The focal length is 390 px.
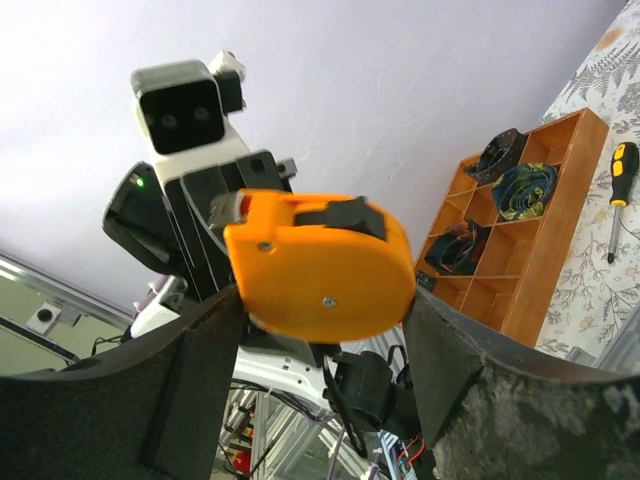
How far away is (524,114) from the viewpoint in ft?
2.417

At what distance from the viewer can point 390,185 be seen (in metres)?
0.755

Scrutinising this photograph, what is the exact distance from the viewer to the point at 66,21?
615 millimetres

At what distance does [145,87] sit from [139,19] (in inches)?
21.98

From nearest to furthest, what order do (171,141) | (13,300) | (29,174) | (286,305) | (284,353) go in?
(286,305) < (284,353) < (171,141) < (29,174) < (13,300)

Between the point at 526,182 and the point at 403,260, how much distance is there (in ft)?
1.651

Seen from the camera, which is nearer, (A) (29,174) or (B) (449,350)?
(B) (449,350)

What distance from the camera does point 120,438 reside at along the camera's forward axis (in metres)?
0.062

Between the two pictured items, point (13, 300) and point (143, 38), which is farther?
point (13, 300)

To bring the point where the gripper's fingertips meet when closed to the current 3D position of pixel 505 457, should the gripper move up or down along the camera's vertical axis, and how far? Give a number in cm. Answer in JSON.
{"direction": "down", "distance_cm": 1.8}

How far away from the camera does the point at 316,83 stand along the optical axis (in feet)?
2.254

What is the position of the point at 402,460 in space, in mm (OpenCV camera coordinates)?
(110, 302, 542)

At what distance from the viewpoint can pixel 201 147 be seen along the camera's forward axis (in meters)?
0.230

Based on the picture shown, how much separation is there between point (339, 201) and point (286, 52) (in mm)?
638

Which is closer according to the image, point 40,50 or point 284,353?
point 284,353

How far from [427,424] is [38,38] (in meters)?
0.798

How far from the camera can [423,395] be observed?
0.118 m

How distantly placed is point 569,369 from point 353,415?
1.509 ft

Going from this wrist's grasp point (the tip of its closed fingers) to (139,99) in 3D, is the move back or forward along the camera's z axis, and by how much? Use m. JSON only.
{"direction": "forward", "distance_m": 0.046}

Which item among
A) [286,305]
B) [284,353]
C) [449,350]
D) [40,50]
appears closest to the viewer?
[449,350]

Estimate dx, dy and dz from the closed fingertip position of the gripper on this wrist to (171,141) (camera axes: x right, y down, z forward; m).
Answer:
(-0.085, -0.076, 0.070)

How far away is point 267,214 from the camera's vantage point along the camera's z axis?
112 millimetres

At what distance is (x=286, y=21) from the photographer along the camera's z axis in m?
0.651

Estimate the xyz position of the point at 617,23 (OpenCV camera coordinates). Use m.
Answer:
(0.479, -0.361, 0.633)

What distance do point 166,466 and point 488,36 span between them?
80.6 cm

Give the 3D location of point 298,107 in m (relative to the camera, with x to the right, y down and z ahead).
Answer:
(-0.045, -0.244, 0.697)

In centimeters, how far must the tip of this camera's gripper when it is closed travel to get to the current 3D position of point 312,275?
3.3
